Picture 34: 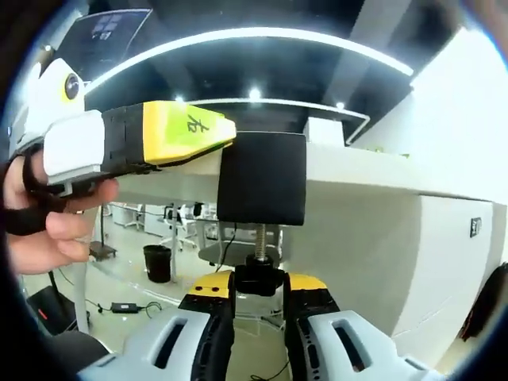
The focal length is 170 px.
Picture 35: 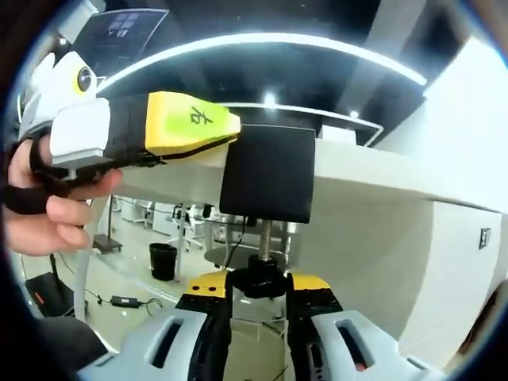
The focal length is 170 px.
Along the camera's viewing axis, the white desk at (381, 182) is 8 cm out.
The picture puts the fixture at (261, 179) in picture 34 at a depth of 8 cm.
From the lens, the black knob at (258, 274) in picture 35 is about 9 cm away.
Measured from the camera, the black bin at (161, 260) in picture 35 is 108 cm away.
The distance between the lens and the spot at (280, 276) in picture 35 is 10 cm.
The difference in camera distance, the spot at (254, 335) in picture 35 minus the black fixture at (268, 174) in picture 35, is 58 cm.
